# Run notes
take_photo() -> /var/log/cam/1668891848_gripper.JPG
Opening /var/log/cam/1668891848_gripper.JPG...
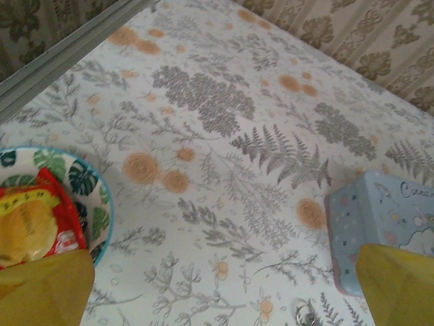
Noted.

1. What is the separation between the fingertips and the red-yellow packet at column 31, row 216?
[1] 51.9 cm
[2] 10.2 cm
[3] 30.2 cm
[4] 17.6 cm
[4]
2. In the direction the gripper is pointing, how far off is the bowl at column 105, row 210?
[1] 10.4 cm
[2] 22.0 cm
[1]
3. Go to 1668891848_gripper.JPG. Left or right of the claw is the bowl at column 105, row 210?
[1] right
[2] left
[2]
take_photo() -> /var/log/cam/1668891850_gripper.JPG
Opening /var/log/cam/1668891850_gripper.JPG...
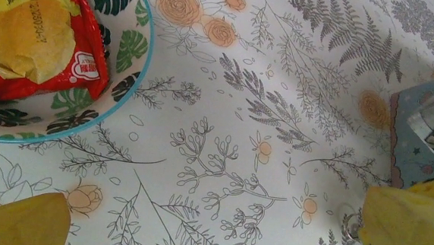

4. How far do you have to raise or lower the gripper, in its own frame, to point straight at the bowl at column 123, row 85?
up by 0.8 cm
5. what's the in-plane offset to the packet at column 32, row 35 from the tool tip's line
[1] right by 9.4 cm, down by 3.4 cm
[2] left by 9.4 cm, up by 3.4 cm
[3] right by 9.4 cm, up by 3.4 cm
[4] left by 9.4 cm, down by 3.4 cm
[2]
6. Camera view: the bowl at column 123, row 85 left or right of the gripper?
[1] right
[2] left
[2]
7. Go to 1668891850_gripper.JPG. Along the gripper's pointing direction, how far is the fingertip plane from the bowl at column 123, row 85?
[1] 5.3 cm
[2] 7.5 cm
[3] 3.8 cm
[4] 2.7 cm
[2]
